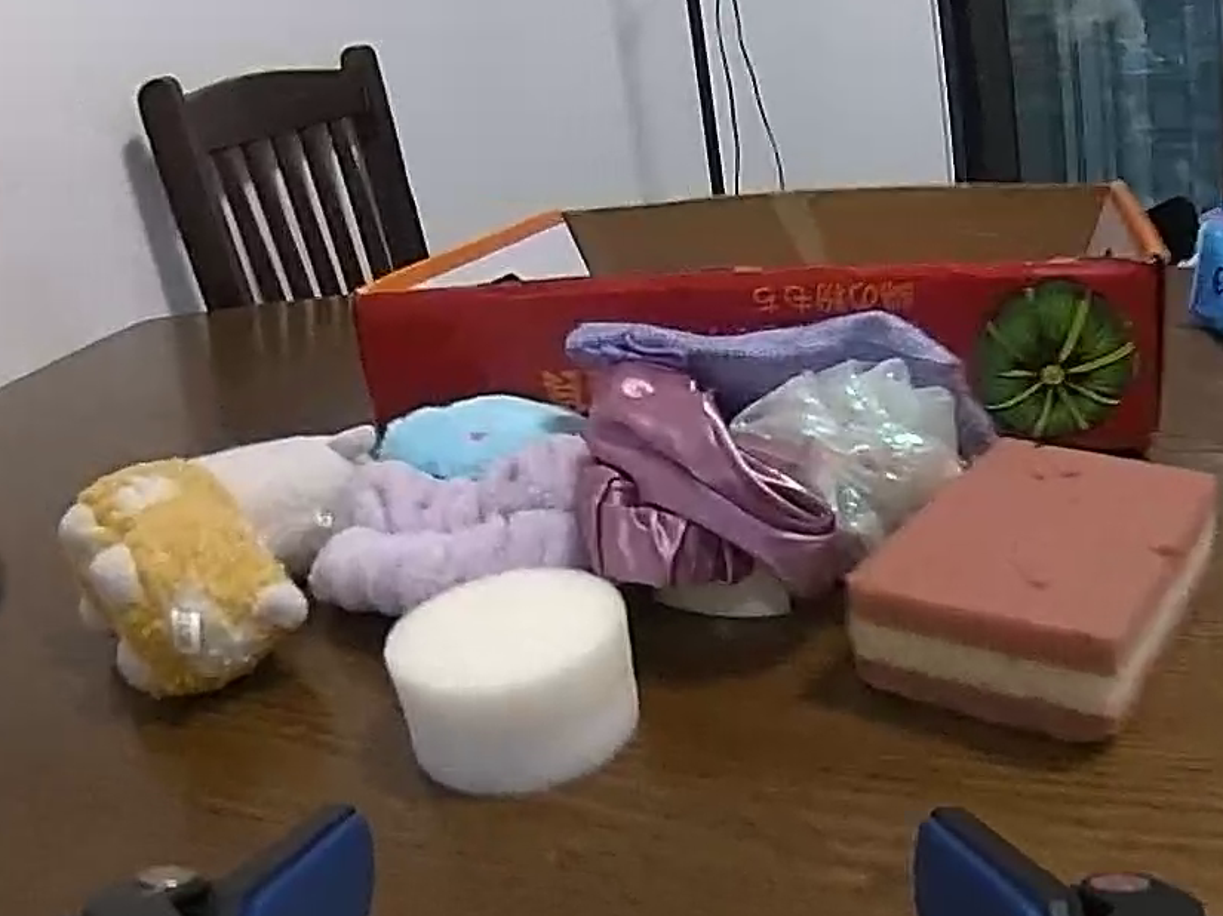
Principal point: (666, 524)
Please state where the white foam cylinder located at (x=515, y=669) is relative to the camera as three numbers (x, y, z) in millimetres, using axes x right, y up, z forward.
[-30, -24, 246]

